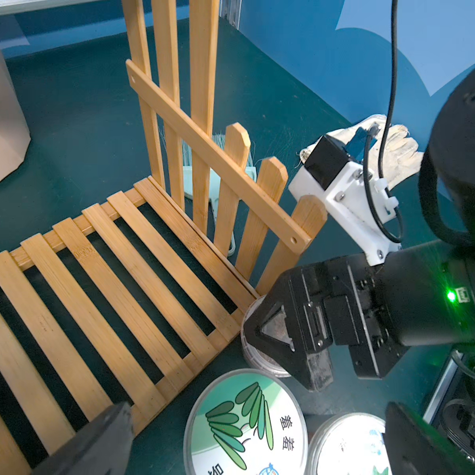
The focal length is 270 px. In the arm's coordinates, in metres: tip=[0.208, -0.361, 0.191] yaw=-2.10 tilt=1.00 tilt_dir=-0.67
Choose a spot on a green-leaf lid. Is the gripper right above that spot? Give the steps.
Green-leaf lid: pixel (243, 424)
Going straight down, the gripper lands at: (227, 413)
Offset right in the picture: about 0.012 m
Offset up in the picture: about -0.006 m
Picture right, in the arm's axes = (cos(yaw), sin(yaw)) = (cos(-2.10), sin(-2.10)) = (-0.505, -0.863)
Picture up, in the arm's axes = (-sin(yaw), cos(yaw)) = (0.863, -0.505)
Move = offset right * picture right + offset up * picture up = 0.012 * (-0.505, -0.863) + (-0.006) * (0.863, -0.505) = (-0.011, -0.007) m
Goal = tip + move = (0.208, -0.361) + (-0.011, -0.007) = (0.197, -0.368) m
Length of the move = sqrt((-0.011)^2 + (-0.007)^2) = 0.013 m
Lined up (within 0.02 m)? 0.013 < 0.02, so yes
